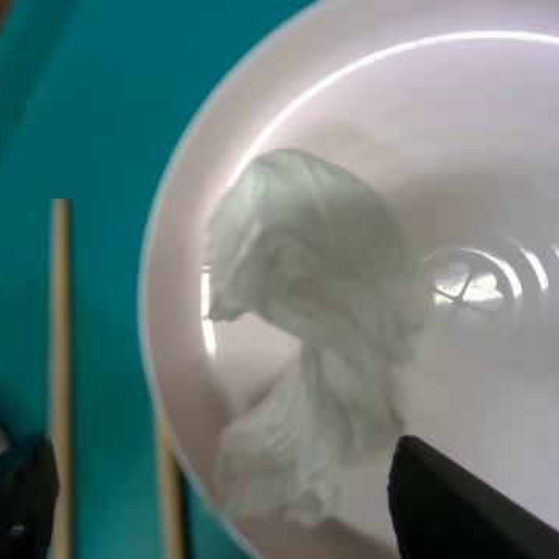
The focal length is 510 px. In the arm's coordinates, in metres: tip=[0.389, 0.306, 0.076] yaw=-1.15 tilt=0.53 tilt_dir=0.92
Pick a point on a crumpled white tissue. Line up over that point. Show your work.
Crumpled white tissue: pixel (311, 311)
Spot straight below the gripper: (279, 392)
Error right in the image ≈ 0.011 m
Error up in the image ≈ 0.027 m
Image right, in the arm's axes = (cos(yaw), sin(yaw)) = (cos(-1.15), sin(-1.15)) = (0.408, -0.913)
Image up, in the arm's axes = (-sin(yaw), cos(yaw)) = (0.913, 0.408)
Move = error right * image right + error up * image up = 0.011 * (0.408, -0.913) + 0.027 * (0.913, 0.408) = (0.029, 0.001) m
New position = tip + move = (0.389, 0.306) + (0.029, 0.001) = (0.418, 0.307) m
Length of the move = sqrt(0.029^2 + 0.001^2) = 0.029 m
Already lined up (within 0.02 m)? 0.029 >= 0.02, so no
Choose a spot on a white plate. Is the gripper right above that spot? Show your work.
White plate: pixel (550, 233)
Spot straight below the gripper: (279, 392)
Error right in the image ≈ 0.078 m
Error up in the image ≈ 0.049 m
Image right, in the arm's axes = (cos(yaw), sin(yaw)) = (cos(-1.15), sin(-1.15)) = (0.408, -0.913)
Image up, in the arm's axes = (-sin(yaw), cos(yaw)) = (0.913, 0.408)
Move = error right * image right + error up * image up = 0.078 * (0.408, -0.913) + 0.049 * (0.913, 0.408) = (0.077, -0.051) m
New position = tip + move = (0.389, 0.306) + (0.077, -0.051) = (0.466, 0.255) m
Length of the move = sqrt(0.077^2 + (-0.051)^2) = 0.092 m
Lined up (within 0.02 m)? 0.092 >= 0.02, so no
